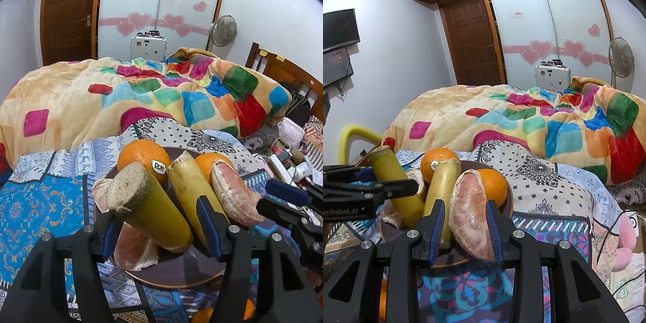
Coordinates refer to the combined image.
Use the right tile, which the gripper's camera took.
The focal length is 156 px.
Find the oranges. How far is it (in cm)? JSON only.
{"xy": [492, 187], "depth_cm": 17.0}
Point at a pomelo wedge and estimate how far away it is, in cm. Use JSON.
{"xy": [472, 216], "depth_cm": 14.0}
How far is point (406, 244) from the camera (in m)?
0.068
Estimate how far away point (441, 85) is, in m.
2.229
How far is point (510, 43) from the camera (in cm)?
132.9
